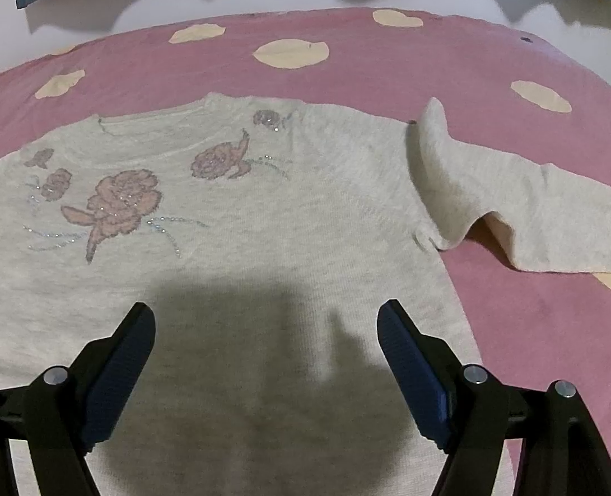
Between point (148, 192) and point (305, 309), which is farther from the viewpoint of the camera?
point (148, 192)

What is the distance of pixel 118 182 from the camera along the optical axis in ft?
0.840

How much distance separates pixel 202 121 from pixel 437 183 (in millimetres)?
226

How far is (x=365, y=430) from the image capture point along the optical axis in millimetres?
137

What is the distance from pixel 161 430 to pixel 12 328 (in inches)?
5.04

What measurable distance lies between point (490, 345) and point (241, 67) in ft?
1.333

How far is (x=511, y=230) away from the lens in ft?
0.591

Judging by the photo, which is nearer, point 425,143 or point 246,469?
point 246,469

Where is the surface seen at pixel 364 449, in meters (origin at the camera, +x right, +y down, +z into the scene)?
(0.028, 0.088, 0.131)

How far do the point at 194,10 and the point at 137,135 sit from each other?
1.634ft

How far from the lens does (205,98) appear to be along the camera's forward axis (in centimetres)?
34.1

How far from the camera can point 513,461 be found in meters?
0.123

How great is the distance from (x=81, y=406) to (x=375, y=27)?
2.033ft

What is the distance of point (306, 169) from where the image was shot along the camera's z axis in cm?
25.7

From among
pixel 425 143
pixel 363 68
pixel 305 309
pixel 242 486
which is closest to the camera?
pixel 242 486

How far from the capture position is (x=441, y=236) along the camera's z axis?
206 millimetres

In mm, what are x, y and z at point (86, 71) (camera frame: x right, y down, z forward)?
(-358, -288, 430)

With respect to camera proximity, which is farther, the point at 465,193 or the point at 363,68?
the point at 363,68

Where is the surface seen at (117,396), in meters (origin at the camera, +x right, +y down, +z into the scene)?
(-0.049, 0.042, 0.077)

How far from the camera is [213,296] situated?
0.608 feet

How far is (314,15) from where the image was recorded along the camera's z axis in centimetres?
53.3

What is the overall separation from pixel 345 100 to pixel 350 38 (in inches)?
8.17

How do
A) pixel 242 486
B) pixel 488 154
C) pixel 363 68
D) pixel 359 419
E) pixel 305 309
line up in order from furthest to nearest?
pixel 363 68 → pixel 488 154 → pixel 305 309 → pixel 359 419 → pixel 242 486
